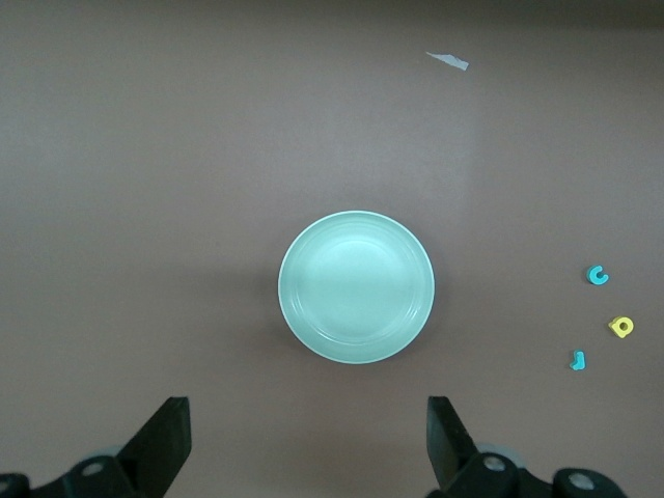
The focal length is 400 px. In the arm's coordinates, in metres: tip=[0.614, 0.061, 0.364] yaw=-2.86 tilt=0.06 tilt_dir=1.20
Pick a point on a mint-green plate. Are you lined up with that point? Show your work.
Mint-green plate: pixel (356, 275)
Where the gripper would land: (337, 264)
Offset right in the image ≈ 0.026 m
Offset up in the image ≈ -0.016 m
Image right, in the arm's axes = (cos(yaw), sin(yaw)) = (cos(-2.86), sin(-2.86)) = (-0.961, -0.278)
Image up, in the arm's axes = (-sin(yaw), cos(yaw)) = (0.278, -0.961)
Move = offset right × image right + offset up × image up = 0.026 × (-0.961, -0.278) + (-0.016) × (0.278, -0.961) = (-0.029, 0.008) m
Goal = tip + move = (0.614, 0.061) + (-0.029, 0.008) = (0.585, 0.069) m
Length of the move = √((-0.029)² + 0.008²) = 0.030 m
Lined up (within 0.02 m)? 0.030 ≥ 0.02, so no
